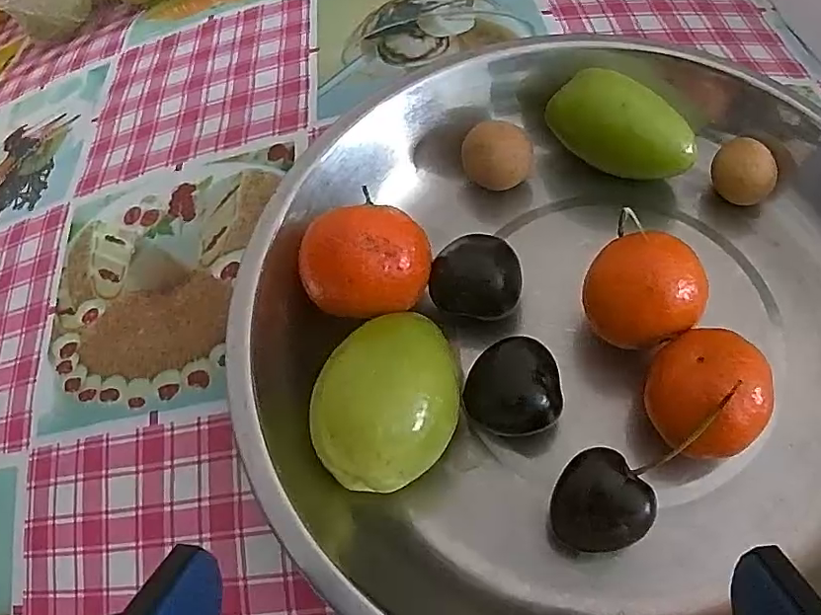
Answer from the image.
What width must the gripper clear to close on the dark plum at (511, 387)? 1.0 in
Of the two, the green mango at (610, 119) and the fruit plate at (451, 570), which is closest to the camera? the fruit plate
